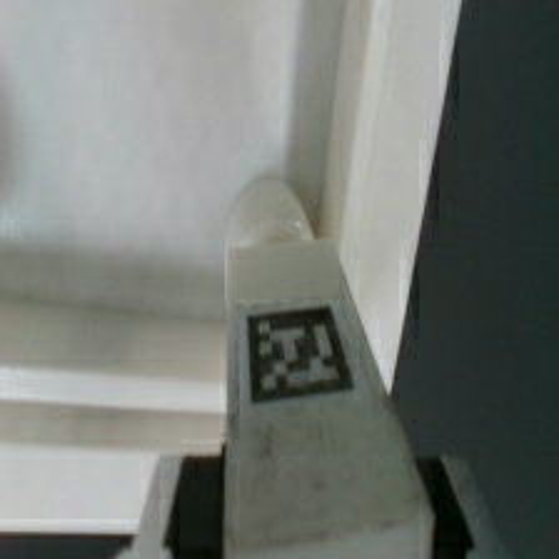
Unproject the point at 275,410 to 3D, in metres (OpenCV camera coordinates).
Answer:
(-0.001, 0.013, 0.068)

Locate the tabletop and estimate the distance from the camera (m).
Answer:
[150, 225], 0.141 m

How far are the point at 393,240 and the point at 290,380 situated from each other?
6.9 centimetres

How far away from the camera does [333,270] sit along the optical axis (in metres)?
0.100

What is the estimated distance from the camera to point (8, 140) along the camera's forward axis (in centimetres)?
12.7

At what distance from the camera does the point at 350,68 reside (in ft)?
0.414

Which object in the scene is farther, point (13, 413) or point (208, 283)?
point (208, 283)

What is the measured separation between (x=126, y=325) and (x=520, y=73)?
15.9 cm

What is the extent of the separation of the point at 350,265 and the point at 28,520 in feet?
0.384

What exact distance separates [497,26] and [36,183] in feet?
0.549

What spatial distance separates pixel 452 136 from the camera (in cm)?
15.6

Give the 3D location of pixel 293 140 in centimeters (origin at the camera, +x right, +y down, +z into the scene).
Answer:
(0.3, -2.7, 14.3)

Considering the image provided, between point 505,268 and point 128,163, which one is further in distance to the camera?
point 505,268

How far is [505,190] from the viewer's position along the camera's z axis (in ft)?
0.545

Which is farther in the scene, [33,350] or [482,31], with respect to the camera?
[482,31]

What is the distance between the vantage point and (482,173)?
16.2cm

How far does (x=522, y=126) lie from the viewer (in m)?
0.160

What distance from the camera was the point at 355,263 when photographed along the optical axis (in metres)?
0.129
